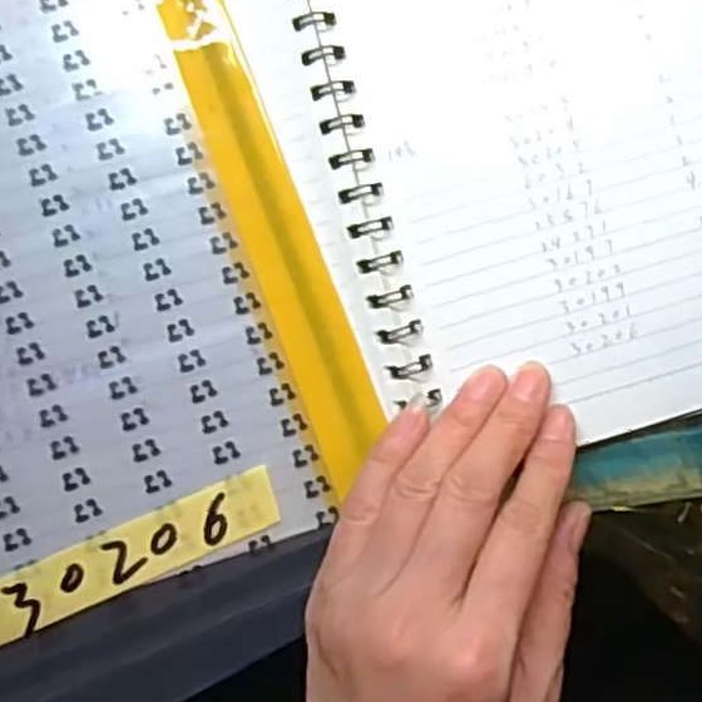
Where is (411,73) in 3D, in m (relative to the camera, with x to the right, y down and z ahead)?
(0.021, -0.099, 0.270)

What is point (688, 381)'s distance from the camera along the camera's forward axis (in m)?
0.271

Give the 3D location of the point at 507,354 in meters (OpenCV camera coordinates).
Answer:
(0.056, 0.001, 0.278)

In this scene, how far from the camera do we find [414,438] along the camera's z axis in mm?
268

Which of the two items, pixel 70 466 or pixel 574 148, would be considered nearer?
pixel 574 148

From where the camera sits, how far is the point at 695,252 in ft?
0.867

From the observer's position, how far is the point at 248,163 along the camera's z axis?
10.92 inches

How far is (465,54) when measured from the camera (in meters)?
0.267

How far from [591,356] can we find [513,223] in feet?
0.179

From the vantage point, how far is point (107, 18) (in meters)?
0.279

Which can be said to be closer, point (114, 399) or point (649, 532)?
point (114, 399)

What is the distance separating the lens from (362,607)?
25.5cm

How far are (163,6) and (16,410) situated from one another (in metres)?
0.146

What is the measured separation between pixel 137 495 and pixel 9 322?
0.073m

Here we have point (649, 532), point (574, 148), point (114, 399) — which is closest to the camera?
point (574, 148)

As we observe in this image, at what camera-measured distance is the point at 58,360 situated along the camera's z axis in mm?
295

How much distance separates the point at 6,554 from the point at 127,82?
16.3 cm

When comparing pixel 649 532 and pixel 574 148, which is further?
pixel 649 532

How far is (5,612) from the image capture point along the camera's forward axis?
0.997 feet

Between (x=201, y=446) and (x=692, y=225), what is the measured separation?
188 millimetres

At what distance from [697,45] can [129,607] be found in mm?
277

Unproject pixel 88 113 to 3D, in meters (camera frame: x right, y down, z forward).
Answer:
(-0.089, -0.084, 0.283)

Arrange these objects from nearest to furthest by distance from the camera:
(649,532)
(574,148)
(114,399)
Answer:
(574,148) < (114,399) < (649,532)
